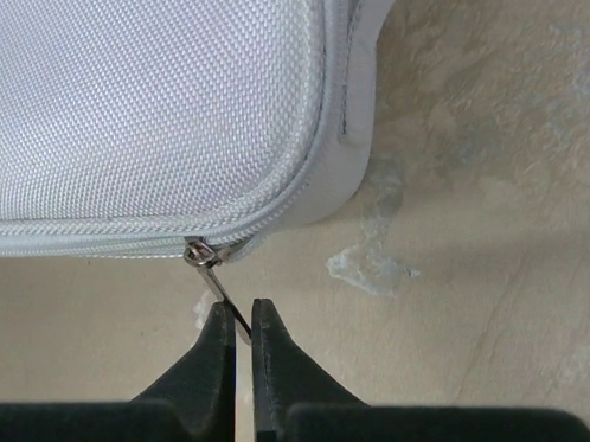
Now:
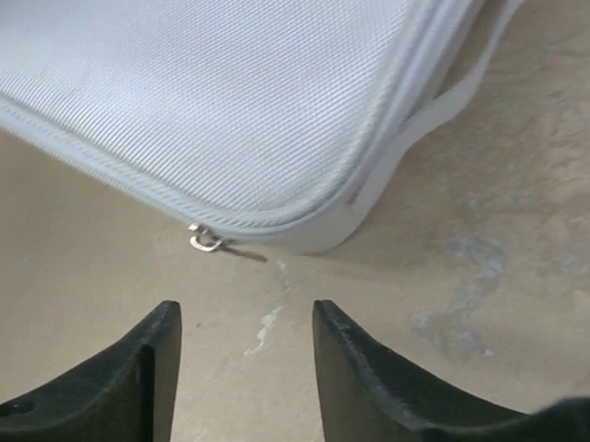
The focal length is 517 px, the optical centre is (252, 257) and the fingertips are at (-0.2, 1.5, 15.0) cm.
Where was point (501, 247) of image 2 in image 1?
[392, 158]
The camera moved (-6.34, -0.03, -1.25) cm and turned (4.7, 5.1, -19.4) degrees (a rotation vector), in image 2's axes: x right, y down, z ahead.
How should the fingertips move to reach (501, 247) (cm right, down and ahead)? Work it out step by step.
Match in image 1: (392, 158)
Lens distortion: small
With the camera's turn undone = (392, 158) rotated by (-4.7, -5.1, 19.4) degrees = (360, 245)
Shift in x = 360 - 501 = -141 px
Pixels from centre = 360 - 252 = 108 px
Depth = (focal length · move right - pixels from centre · move ahead) / shift = (517 · (-6.34) - 108 · (-1.25)) / (-141) = (-3277.78 - (-135)) / (-141) = -3142.78 / (-141) = 22.3 cm
Right of the camera = (x - centre x) · depth / focal length = (501 - 252) · 22.3 / 517 = 10.7 cm
Down from the camera = (y - centre y) · depth / focal length = (247 - 257) · 22.3 / 517 = -0.4 cm
Offset = (right, down, depth) - fingertips = (10.7, -0.4, 22.3) - (-0.2, 1.5, 15.0) = (10.9, -1.9, 7.3) cm
Would closing now pinch that exact spot? no
